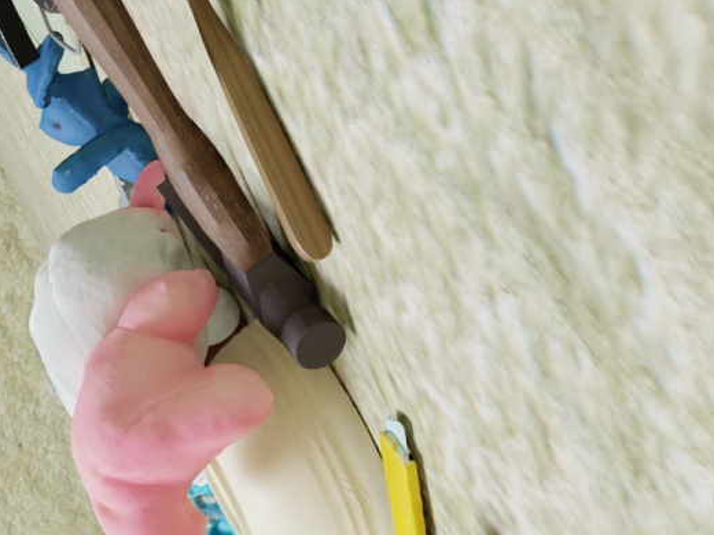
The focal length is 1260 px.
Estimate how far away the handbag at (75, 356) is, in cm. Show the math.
Opposite edges: (31, 338), (212, 338)
Actual span ≈ 11.5 cm
Apparent span = 212 − 31 = 181 px
Distance = focal length × actual span / apparent span = 1260 × 11.5 / 181 = 80.1 cm
